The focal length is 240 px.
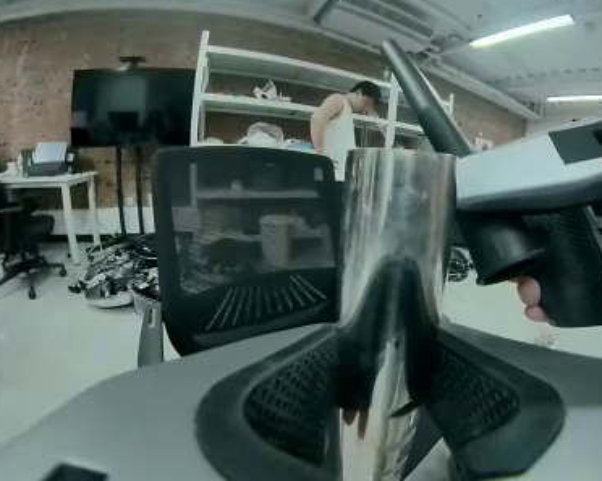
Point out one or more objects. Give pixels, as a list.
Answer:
- shiny metal vacuum wand (390, 266)

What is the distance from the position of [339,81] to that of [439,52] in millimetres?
1847

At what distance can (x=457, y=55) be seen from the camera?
9.660 ft

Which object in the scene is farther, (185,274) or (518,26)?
(518,26)

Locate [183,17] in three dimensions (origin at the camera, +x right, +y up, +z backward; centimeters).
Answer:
(-157.7, 246.8, -222.3)

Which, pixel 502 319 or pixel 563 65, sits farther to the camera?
pixel 563 65

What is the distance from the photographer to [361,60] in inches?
112.90

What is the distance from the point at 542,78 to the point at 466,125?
186.7 cm

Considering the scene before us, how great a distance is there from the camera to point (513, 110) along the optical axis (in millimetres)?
3905

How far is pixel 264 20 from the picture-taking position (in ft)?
7.918

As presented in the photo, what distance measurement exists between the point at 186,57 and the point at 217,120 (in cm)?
84.0

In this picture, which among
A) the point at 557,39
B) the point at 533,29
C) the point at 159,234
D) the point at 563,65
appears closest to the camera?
the point at 159,234

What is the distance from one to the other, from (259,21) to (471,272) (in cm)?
386.6

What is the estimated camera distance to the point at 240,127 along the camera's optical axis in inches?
109.98

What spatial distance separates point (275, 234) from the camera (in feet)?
2.273

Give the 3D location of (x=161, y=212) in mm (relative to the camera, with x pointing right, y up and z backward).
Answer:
(-325, 55, -567)

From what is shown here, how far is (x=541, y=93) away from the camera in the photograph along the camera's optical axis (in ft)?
10.104

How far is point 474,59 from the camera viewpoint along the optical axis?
2811 millimetres
